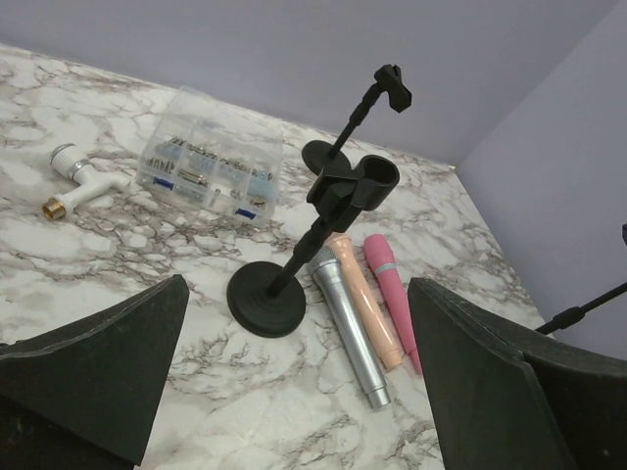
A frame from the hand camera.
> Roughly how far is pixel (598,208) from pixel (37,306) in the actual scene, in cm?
97.7 centimetres
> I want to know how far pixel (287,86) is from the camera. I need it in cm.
76.3 centimetres
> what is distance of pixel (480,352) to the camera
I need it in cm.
8.6 centimetres
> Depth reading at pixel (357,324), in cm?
52.6 centimetres
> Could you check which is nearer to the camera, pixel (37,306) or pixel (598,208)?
pixel (37,306)
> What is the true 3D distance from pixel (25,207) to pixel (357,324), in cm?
43.0 centimetres
